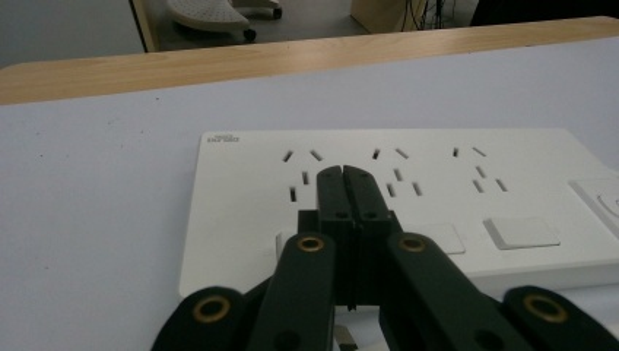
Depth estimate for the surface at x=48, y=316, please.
11.7 cm
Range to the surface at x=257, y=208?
13.0 cm
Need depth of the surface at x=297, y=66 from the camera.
29.9 cm
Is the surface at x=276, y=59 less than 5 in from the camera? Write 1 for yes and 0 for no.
0
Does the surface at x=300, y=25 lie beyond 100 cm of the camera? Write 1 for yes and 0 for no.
1
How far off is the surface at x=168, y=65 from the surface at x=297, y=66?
11.6 cm
